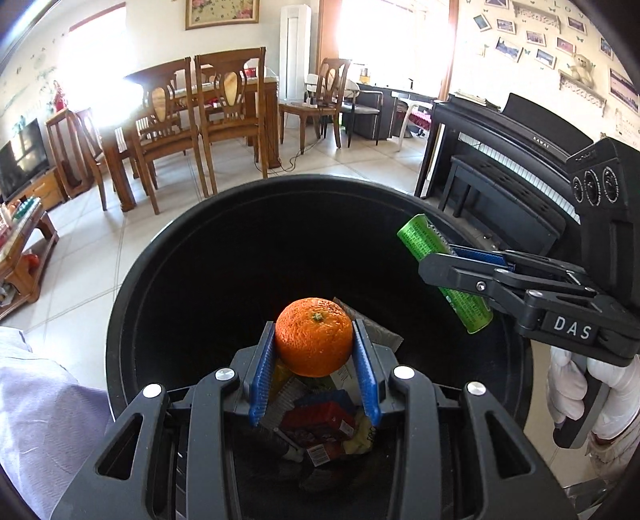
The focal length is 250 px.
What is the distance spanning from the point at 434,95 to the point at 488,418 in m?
4.16

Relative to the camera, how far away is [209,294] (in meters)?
0.19

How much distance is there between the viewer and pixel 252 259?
218mm

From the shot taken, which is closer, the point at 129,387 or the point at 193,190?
the point at 129,387

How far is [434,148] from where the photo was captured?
1.34 m

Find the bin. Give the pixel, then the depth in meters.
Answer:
(132, 303), 0.108 meters

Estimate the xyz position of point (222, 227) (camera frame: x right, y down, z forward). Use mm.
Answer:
(-73, -33, 185)

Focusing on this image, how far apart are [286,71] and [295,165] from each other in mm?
1622

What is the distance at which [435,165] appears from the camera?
144.0cm

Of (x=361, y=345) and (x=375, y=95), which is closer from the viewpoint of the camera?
(x=361, y=345)

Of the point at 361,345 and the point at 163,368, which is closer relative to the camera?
the point at 361,345

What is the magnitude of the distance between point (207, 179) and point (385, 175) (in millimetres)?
1438

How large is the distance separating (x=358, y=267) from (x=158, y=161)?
2735mm

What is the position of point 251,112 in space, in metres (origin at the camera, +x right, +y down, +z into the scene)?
(-0.472, -1.159, 1.532)

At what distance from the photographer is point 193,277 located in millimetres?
168

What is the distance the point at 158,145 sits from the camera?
4.001ft

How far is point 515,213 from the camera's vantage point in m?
0.82

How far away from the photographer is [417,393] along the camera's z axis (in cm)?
6.4
